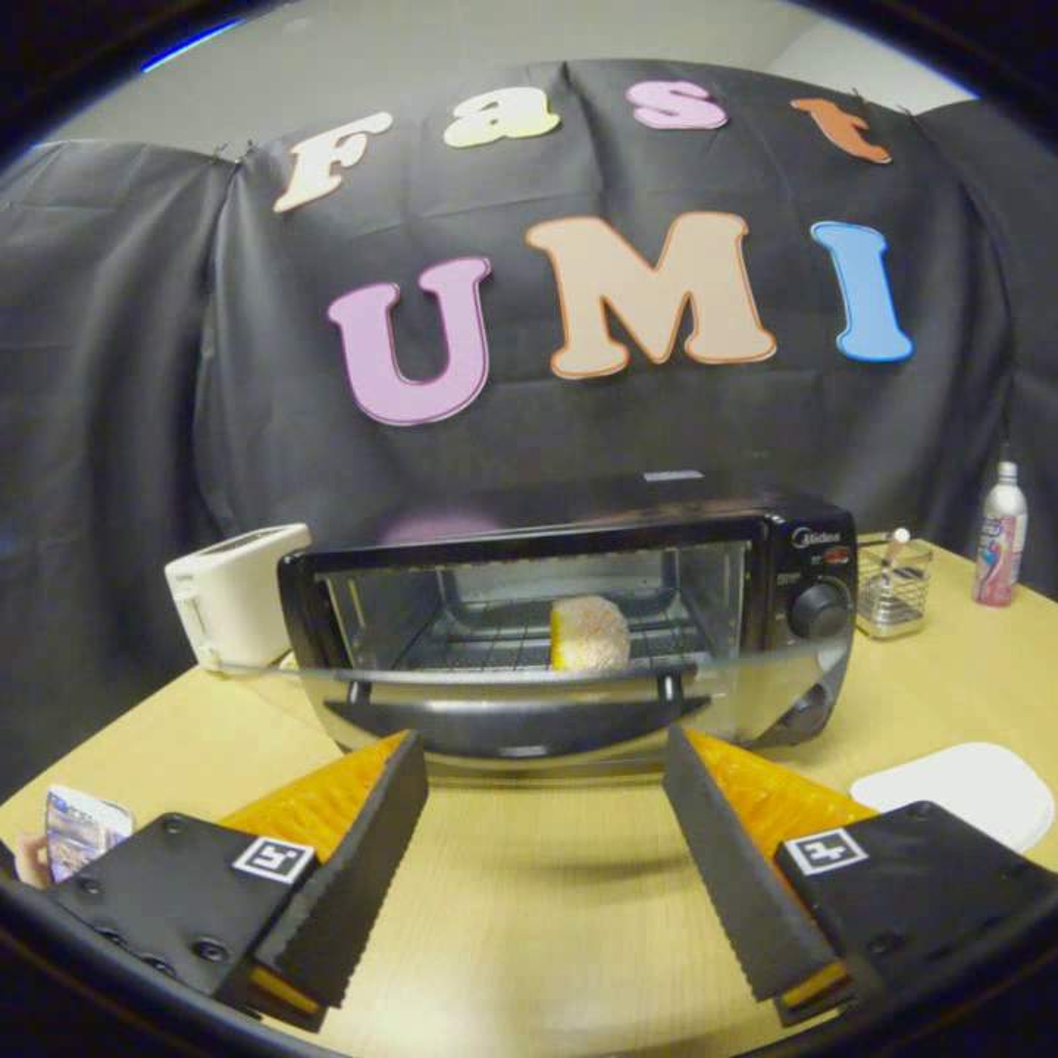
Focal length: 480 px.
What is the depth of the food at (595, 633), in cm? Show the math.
True size ≈ 4.7 cm
Edge pixels: (550, 633), (628, 633)
Size in pixels = 628 − 550 = 78 px
Depth = focal length × true size / size in pixels = 480 × 4.7 / 78 = 28.9 cm
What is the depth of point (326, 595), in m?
0.28
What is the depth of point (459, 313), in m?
0.67
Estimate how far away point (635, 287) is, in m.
0.61
